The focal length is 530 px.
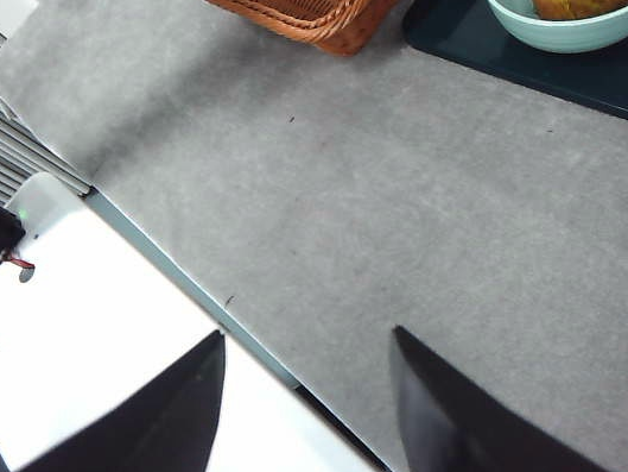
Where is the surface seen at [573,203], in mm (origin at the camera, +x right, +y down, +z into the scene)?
(155, -19, 323)

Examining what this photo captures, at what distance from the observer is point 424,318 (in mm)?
333

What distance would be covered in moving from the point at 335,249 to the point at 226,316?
3.83 inches

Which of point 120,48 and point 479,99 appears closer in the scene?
point 479,99

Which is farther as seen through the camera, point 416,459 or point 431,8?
point 431,8

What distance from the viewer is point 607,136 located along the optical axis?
1.086 feet

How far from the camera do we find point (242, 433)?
13.93 inches

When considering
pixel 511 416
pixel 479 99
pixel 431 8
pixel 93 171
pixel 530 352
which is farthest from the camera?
pixel 93 171

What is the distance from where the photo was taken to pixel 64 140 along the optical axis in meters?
0.560

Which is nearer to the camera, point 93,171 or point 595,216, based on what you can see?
point 595,216

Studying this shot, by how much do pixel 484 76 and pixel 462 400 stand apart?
340mm

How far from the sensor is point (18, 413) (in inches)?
17.28

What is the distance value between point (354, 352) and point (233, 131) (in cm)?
22.7

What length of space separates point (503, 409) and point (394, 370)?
31 mm

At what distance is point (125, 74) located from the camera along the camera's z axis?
56.3 centimetres

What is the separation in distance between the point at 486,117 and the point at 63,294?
0.377 meters

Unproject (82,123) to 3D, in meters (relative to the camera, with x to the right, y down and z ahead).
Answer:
(-0.245, -0.120, 0.561)

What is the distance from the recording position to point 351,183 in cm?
39.3

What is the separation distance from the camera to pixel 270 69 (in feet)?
1.560

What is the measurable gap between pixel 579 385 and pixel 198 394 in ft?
0.823

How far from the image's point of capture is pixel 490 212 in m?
0.342

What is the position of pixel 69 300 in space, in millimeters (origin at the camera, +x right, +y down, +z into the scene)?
(-212, 56, 465)

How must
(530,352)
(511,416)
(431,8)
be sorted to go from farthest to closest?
(431,8), (530,352), (511,416)
